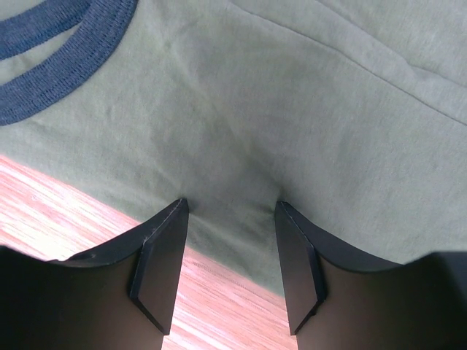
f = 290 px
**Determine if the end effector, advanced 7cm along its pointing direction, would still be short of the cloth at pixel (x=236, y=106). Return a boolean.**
false

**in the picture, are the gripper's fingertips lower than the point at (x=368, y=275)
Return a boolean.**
false

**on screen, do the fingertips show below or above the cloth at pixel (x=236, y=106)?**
below

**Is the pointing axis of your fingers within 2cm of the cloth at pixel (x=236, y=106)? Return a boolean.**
false

